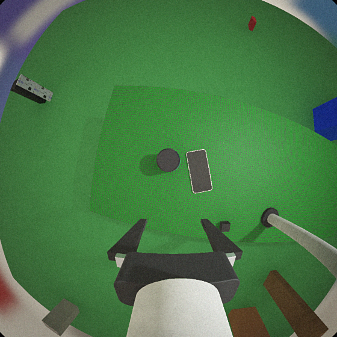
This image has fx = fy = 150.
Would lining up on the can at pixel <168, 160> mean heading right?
No

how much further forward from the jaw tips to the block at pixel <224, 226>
32.2 cm

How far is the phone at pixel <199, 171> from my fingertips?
39.4 cm

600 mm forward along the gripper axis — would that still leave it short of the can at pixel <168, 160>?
No

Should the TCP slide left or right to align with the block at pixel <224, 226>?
Right

